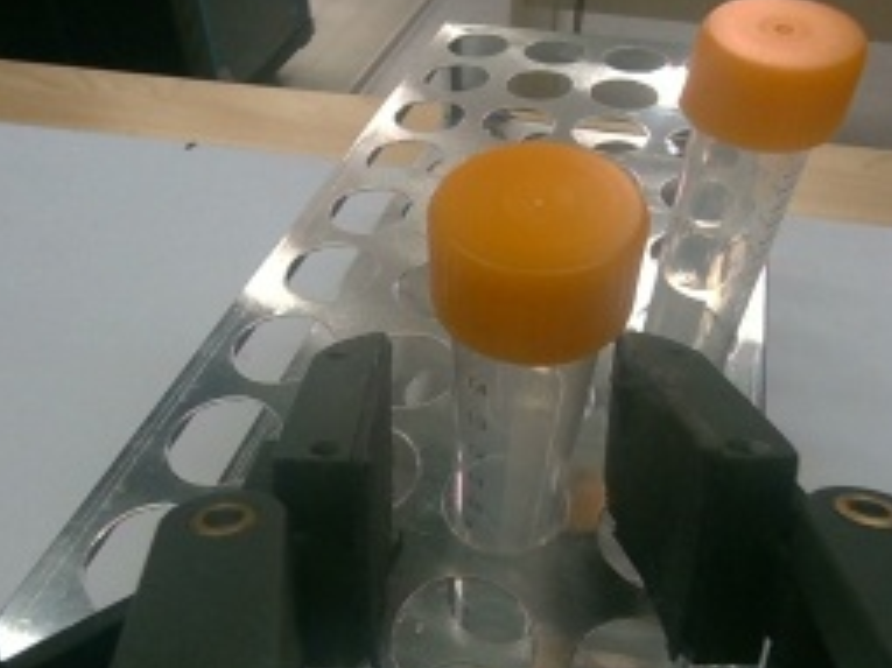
* **the orange cap @ (x=536, y=211) depth from viewpoint:** 69 mm
* **the orange cap @ (x=536, y=211) width across:** 19 mm
